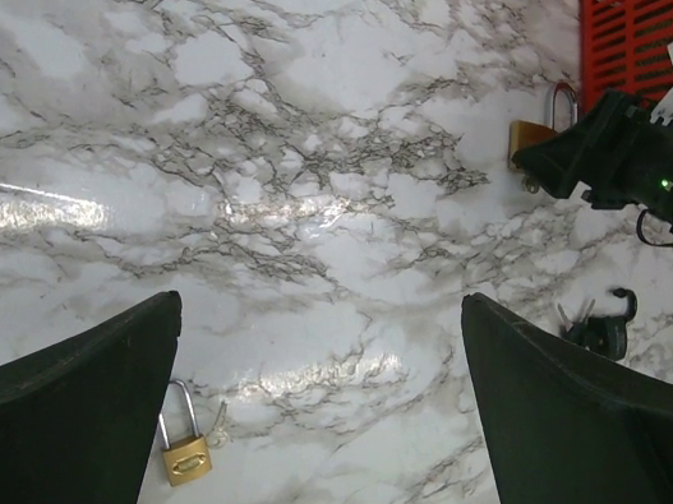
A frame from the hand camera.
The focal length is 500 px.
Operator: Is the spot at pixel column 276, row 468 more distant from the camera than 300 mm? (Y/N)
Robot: Y.
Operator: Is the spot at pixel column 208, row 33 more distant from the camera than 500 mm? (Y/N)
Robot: N.
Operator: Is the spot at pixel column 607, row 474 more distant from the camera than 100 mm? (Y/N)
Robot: N.
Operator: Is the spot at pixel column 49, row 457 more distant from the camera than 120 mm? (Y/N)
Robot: N.
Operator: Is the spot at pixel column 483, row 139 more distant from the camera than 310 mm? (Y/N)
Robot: Y.
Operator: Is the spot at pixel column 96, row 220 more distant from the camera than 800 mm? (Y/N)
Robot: N.
